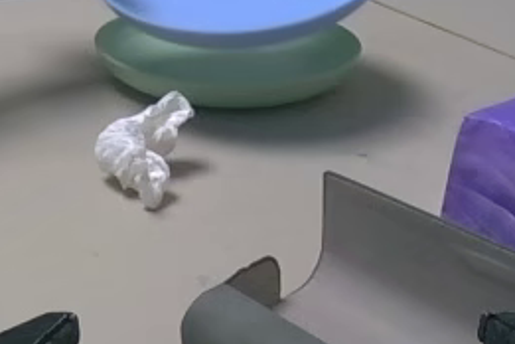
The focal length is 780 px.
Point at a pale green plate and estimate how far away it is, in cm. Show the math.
Position in the image: (291, 72)
Opposite edges: (102, 60), (349, 69)
Apparent span = sqrt((349 - 102)^2 + (69 - 60)^2) = 247 px
Physical span: about 16.4 cm
Distance = focal length * physical span / apparent span = 780 * 16.4 / 247 = 51.8 cm
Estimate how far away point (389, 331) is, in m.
0.31
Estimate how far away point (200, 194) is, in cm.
41.2
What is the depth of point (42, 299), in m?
0.33
